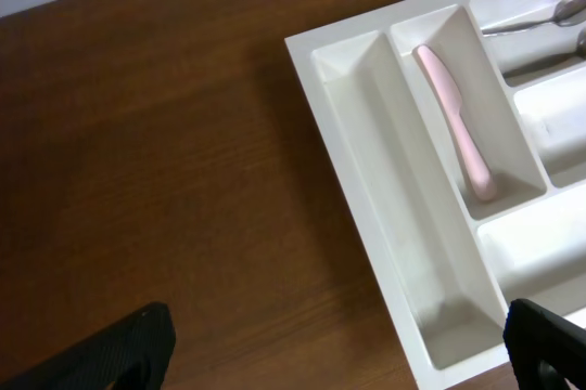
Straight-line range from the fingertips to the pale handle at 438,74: 13in.
